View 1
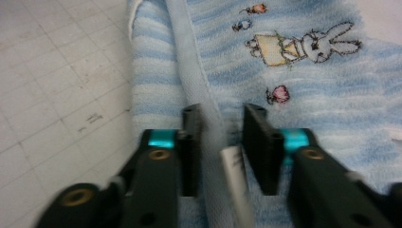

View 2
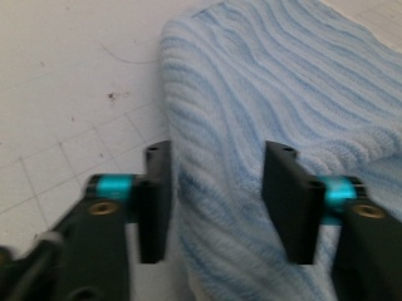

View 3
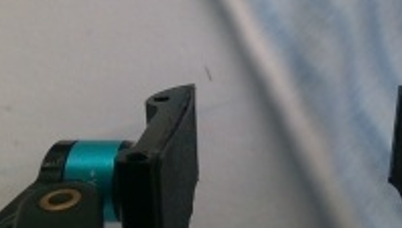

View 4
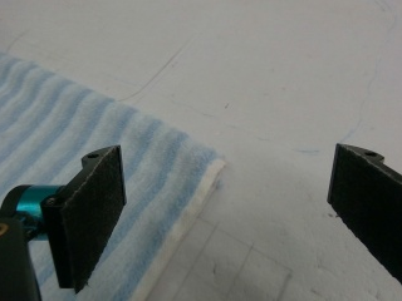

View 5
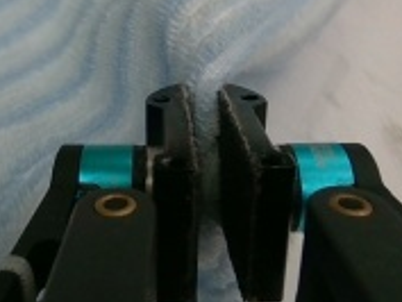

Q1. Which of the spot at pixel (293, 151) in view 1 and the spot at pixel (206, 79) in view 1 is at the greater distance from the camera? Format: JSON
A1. {"answer": "spot at pixel (206, 79) in view 1"}

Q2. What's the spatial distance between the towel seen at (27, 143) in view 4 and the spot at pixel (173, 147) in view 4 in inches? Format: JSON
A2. {"answer_in": 3.8}

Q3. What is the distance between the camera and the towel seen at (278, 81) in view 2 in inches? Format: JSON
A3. {"answer_in": 7.6}

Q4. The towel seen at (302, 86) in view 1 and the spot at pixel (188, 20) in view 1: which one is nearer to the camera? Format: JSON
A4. {"answer": "towel seen at (302, 86) in view 1"}

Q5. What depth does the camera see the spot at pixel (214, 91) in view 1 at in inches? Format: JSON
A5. {"answer_in": 4.7}

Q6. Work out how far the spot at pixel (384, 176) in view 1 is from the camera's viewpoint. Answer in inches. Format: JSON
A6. {"answer_in": 4.2}

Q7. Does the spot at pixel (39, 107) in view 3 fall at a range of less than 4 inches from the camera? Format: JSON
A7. {"answer": false}

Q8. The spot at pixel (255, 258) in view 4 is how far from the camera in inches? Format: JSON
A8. {"answer_in": 5.0}

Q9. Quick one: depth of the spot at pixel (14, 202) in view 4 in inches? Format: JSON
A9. {"answer_in": 2.9}

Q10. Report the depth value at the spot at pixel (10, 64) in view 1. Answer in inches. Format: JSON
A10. {"answer_in": 5.6}

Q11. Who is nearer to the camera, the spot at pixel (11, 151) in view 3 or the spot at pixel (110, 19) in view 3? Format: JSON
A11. {"answer": "spot at pixel (11, 151) in view 3"}

